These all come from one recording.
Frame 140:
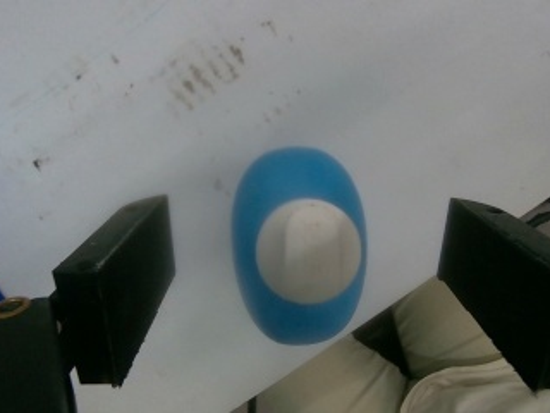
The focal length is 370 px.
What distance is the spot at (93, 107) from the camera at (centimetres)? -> 28.9cm
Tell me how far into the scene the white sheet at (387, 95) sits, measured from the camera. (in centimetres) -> 29.8cm
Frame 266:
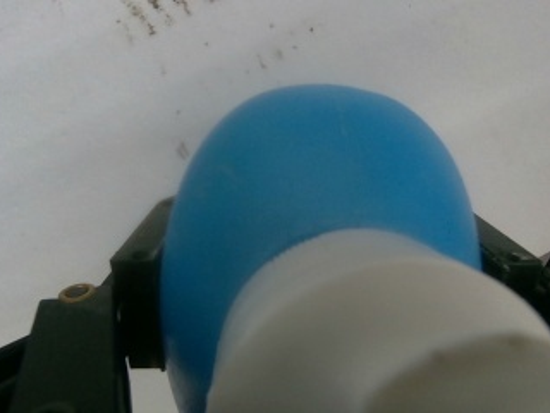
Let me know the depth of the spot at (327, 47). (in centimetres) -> 20.6cm
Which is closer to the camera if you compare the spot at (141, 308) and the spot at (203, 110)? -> The spot at (141, 308)
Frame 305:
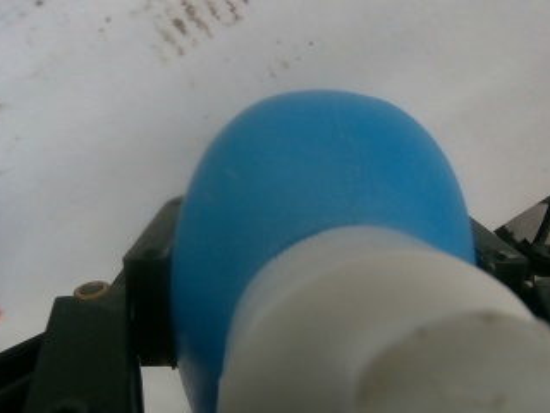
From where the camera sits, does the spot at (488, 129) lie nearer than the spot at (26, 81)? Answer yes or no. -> No
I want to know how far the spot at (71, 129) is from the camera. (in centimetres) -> 24.1cm
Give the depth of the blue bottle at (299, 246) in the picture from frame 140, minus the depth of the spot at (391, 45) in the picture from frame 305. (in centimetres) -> -14.9cm
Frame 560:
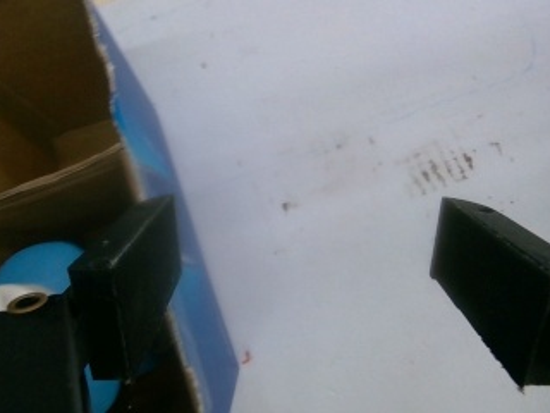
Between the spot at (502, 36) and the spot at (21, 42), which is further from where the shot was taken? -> The spot at (502, 36)
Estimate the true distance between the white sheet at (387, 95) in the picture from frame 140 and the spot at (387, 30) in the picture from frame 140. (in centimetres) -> 5.1cm
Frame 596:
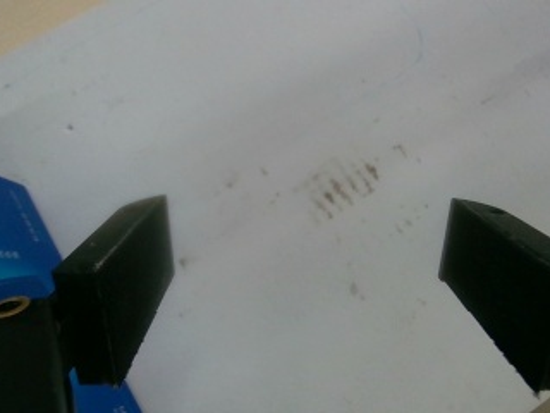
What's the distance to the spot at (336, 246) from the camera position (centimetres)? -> 31.8cm
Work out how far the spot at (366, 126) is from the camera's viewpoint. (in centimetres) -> 33.5cm
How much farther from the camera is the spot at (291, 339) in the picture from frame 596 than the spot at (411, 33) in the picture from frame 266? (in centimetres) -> 9.6cm
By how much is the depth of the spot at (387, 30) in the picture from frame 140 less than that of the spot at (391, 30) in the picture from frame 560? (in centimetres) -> 7.6cm
